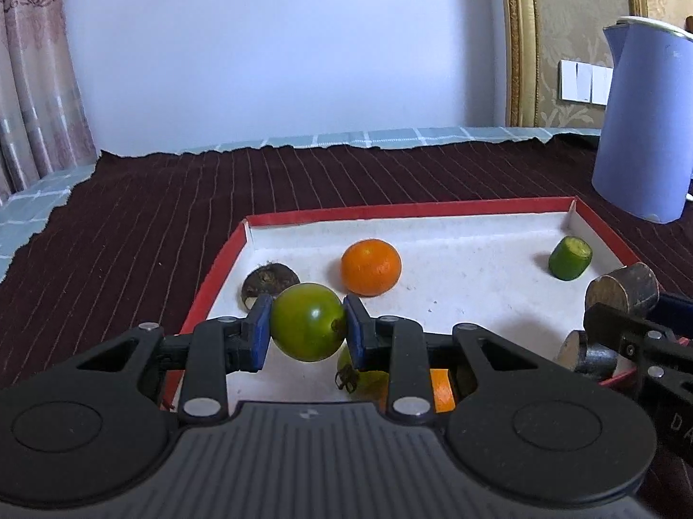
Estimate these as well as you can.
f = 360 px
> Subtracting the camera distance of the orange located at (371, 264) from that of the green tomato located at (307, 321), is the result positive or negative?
Negative.
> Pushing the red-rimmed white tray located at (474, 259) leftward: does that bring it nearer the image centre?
Yes.
